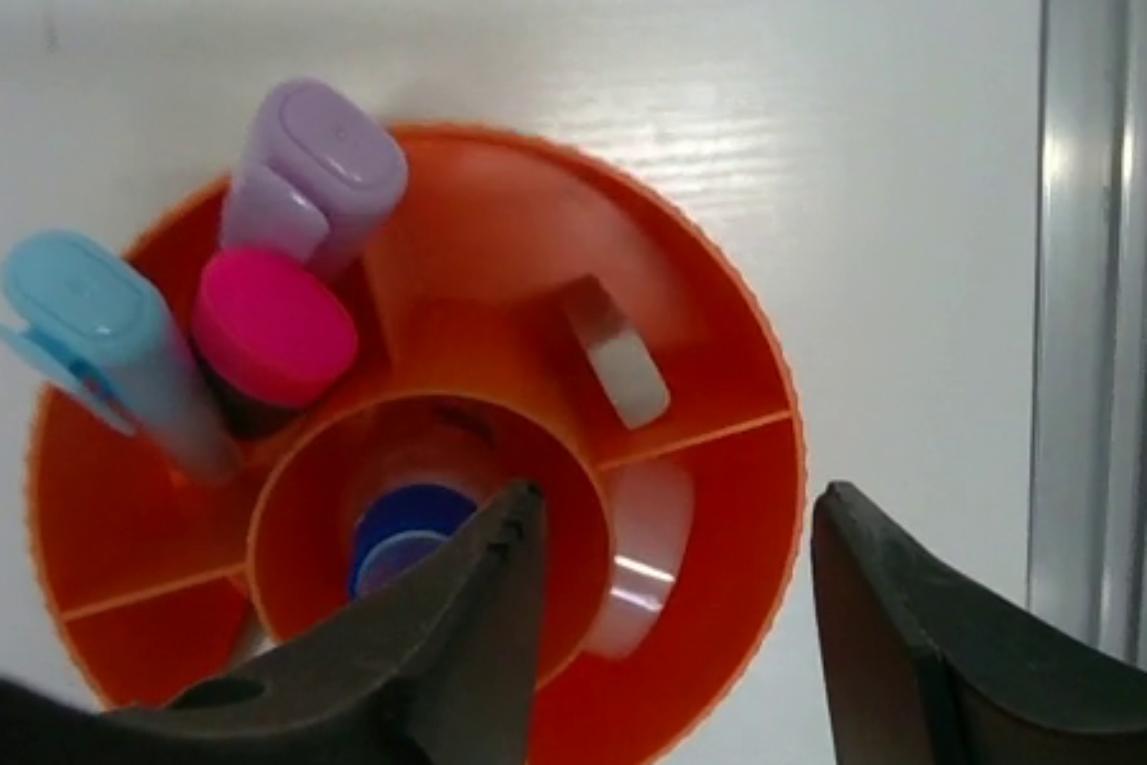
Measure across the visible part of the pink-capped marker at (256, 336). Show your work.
Actual size: about 2.7 cm
Endpoints: (199, 279), (318, 398)
Size in pixels = sqrt((318 - 199)^2 + (398 - 279)^2) = 168 px
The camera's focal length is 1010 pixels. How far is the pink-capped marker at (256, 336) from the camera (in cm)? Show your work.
Distance = focal length * actual size / size in pixels = 1010 * 2.7 / 168 = 16.2 cm
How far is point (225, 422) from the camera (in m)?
0.20
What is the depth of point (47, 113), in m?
0.25
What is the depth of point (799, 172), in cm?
29.4
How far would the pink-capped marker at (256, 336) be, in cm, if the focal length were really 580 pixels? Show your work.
Distance = focal length * actual size / size in pixels = 580 * 2.7 / 168 = 9.3 cm
